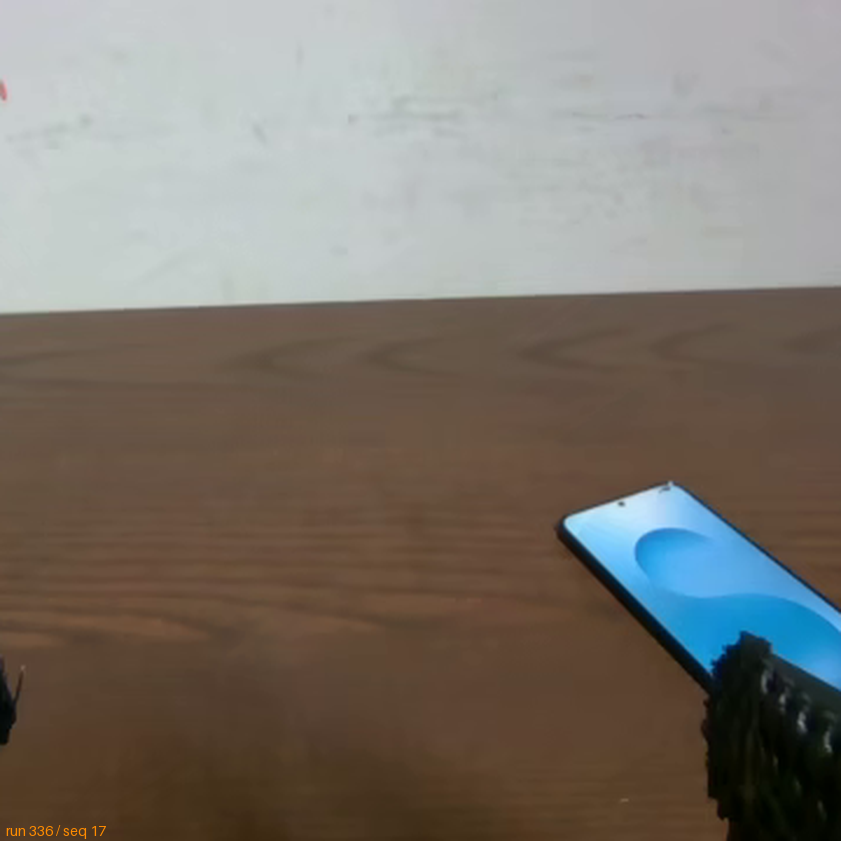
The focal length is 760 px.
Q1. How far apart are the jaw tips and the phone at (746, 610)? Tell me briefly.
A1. Something like 28 centimetres.

